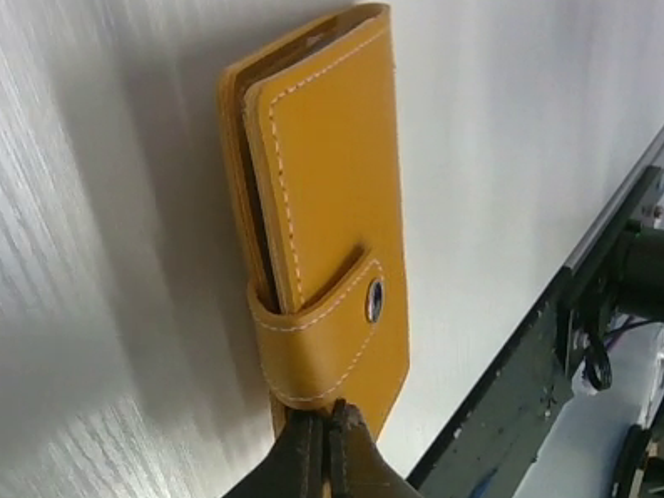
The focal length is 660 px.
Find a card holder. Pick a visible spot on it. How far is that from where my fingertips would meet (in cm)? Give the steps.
Where the fingertips would meet: at (328, 421), depth ≈ 14.9 cm
Card holder: at (306, 106), depth ≈ 11.8 cm
Forward = object depth - fingertip depth = 11.8 - 14.9 = -3.1 cm
Right of the fingertips ≈ -0.4 cm
Down from the fingertips ≈ -6.1 cm
Distance = sqrt(forward^2 + right^2 + down^2) = sqrt((-3.1)^2 + (-0.4)^2 + (-6.1)^2) = 6.9 cm
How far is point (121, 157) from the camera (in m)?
0.121
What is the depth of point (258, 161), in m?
0.112
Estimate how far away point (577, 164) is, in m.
0.360
